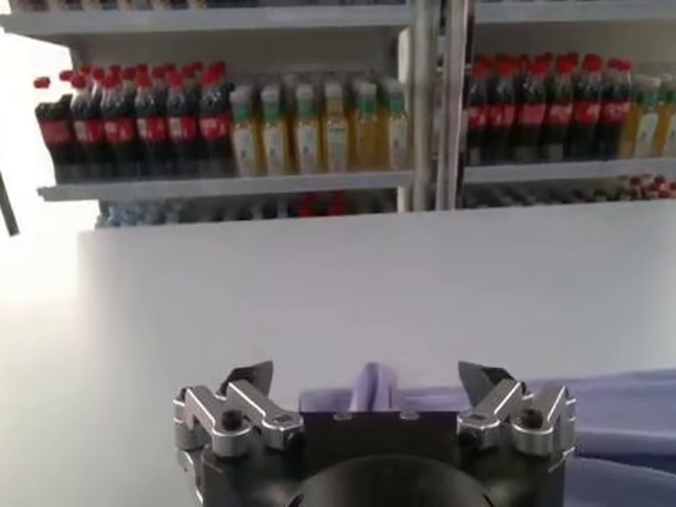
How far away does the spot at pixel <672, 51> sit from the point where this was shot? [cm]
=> 141.0 cm
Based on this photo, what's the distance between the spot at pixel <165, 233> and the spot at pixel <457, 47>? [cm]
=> 68.6 cm
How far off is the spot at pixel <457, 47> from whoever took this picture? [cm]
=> 90.7 cm
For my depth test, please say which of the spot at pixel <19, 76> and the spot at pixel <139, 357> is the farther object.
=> the spot at pixel <19, 76>
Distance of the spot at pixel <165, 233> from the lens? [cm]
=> 56.1 cm
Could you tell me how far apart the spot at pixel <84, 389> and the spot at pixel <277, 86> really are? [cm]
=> 95.8 cm
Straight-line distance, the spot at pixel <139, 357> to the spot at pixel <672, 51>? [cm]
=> 175.0 cm
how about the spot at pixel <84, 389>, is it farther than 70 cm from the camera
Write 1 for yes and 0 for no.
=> 0
